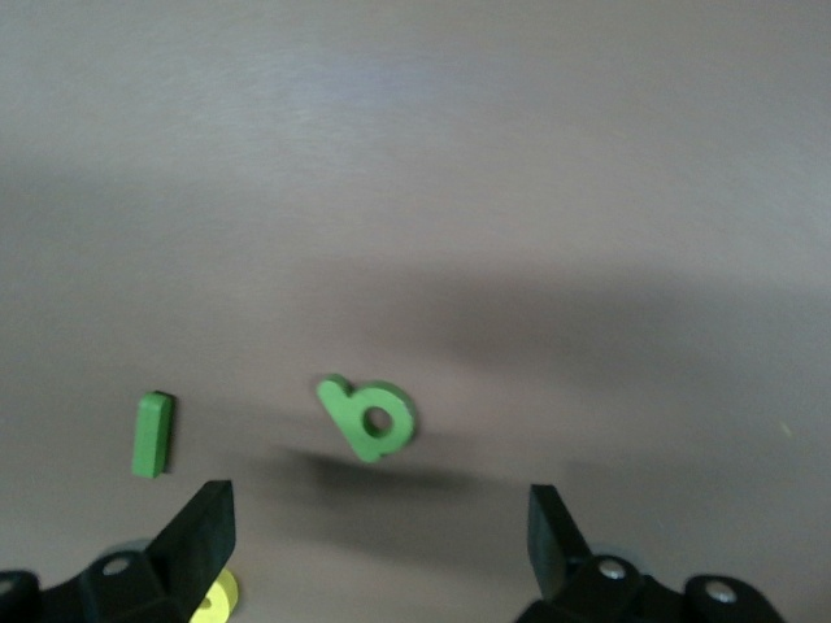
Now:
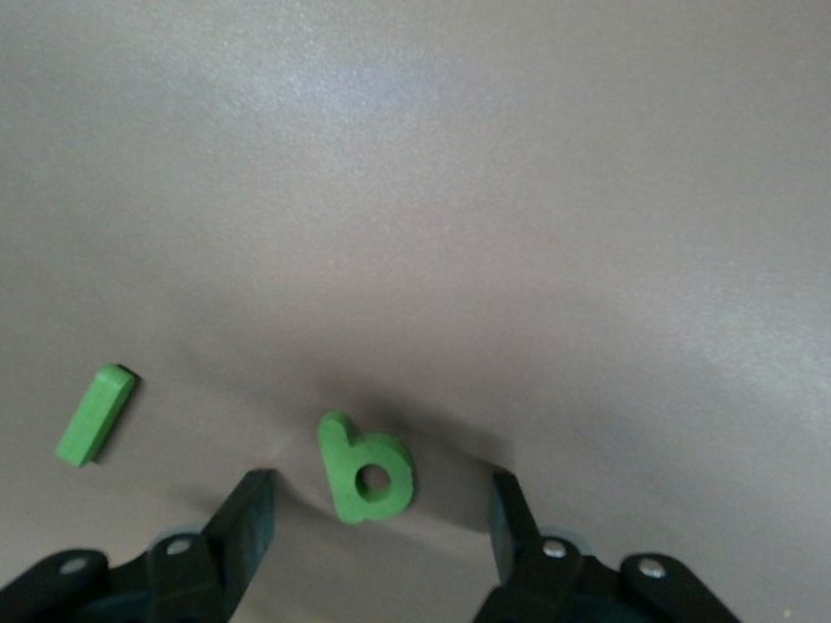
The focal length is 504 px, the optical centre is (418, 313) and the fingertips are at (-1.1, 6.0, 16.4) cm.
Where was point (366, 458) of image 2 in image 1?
[364, 403]
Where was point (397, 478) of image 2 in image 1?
[396, 412]
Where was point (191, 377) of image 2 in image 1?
[212, 382]
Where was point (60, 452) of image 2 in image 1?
[136, 470]
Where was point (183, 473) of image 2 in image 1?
[234, 458]
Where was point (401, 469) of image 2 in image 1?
[396, 404]
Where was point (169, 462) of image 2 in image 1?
[220, 454]
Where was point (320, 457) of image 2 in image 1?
[328, 414]
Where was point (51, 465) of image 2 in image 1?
[135, 483]
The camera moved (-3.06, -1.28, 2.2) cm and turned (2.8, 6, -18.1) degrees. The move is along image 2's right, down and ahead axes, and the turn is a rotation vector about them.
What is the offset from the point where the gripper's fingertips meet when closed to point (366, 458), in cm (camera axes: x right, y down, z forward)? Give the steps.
Match in image 1: (364, 403)
Lens distortion: small
With the camera's turn undone = (364, 403) rotated by (-2.8, -6, 18.1) degrees = (280, 400)
Disparity in x = 280 - 366 = -86 px
Pixels from centre = 280 - 418 = -138 px
Depth = (focal length * move right - pixels from centre * move ahead) / disparity = (504 * (-3.06) - (-138) * 2.2) / (-86) = (-1542.24 - (-303.6)) / (-86) = -1238.64 / (-86) = 14.4 cm
Right of the camera = (x - centre x) * depth / focal length = (366 - 418) * 14.4 / 504 = -1.5 cm
Down from the camera = (y - centre y) * depth / focal length = (458 - 313) * 14.4 / 504 = 4.1 cm
Offset = (right, down, depth) - fingertips = (-1.5, 4.1, 14.4) - (-1.1, 6.0, 16.4) = (-0.4, -1.9, -2.0) cm
If I closed now, would that point be between the fingertips? no
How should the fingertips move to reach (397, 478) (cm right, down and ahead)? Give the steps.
Match in image 1: (396, 412)
Lens distortion: small
With the camera's turn undone = (396, 412) rotated by (-2.8, -6, 18.1) degrees = (309, 418)
Disparity in x = 309 - 397 = -88 px
Pixels from centre = 309 - 418 = -109 px
Depth = (focal length * move right - pixels from centre * move ahead) / disparity = (504 * (-3.06) - (-109) * 2.2) / (-88) = (-1542.24 - (-239.8)) / (-88) = -1302.44 / (-88) = 14.8 cm
Right of the camera = (x - centre x) * depth / focal length = (397 - 418) * 14.8 / 504 = -0.6 cm
Down from the camera = (y - centre y) * depth / focal length = (478 - 313) * 14.8 / 504 = 4.8 cm
Offset = (right, down, depth) - fingertips = (-0.6, 4.8, 14.8) - (-1.1, 6.0, 16.4) = (0.5, -1.2, -1.6) cm
If I closed now, would that point be between the fingertips? maybe
